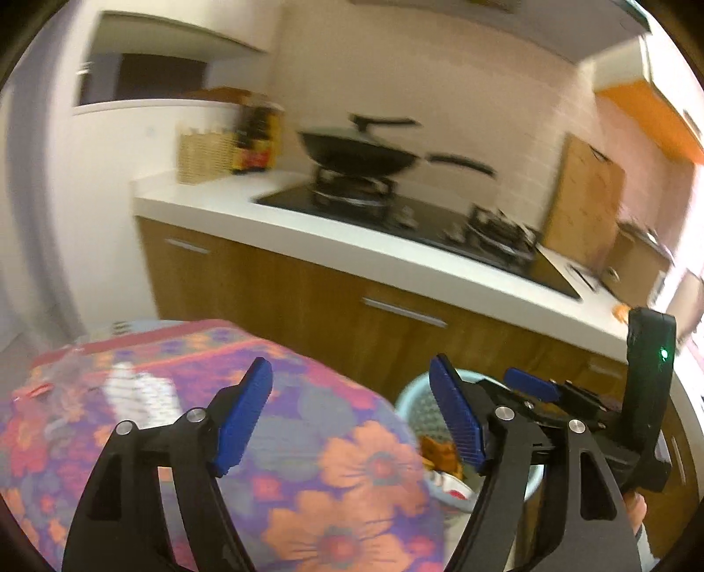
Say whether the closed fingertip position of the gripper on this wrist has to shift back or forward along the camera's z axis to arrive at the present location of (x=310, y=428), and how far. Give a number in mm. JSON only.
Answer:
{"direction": "forward", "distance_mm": 127}

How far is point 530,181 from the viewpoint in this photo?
0.746 meters

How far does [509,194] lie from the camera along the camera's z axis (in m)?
0.798

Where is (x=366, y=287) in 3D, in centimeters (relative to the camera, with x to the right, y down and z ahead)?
(2.4, -0.6, 45.7)

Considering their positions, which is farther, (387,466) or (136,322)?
(136,322)

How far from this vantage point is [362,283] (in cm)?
45.5

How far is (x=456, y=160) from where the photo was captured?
0.571 meters

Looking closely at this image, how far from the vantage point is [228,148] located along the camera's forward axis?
26.97 inches

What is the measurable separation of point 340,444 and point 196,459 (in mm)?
229

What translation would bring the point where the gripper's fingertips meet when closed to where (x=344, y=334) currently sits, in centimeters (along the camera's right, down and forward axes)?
(-1.5, 4.9, 39.4)

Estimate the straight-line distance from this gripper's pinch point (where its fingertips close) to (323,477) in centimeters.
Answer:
16.6

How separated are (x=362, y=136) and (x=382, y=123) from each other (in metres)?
0.085

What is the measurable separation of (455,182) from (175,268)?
0.902 metres

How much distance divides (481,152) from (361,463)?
0.938 m

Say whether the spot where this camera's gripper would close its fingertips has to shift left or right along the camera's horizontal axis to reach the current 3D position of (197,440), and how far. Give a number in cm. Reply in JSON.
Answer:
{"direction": "left", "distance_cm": 4.2}

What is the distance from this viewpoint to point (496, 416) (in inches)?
2.62

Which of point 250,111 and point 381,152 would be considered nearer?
point 381,152

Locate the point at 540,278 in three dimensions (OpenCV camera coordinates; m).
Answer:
(0.378, -0.027, 0.448)

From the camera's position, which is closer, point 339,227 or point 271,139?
point 339,227

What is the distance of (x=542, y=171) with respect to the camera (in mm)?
713

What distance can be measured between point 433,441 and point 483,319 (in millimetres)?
272

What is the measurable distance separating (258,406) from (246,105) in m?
0.928

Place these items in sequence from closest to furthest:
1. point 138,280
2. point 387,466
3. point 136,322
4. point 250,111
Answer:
1. point 387,466
2. point 136,322
3. point 138,280
4. point 250,111

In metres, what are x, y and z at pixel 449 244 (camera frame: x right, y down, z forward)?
(0.177, -0.085, 0.468)

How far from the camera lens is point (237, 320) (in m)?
0.593

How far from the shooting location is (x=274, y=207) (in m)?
0.511

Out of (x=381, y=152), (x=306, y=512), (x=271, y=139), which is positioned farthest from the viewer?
(x=271, y=139)
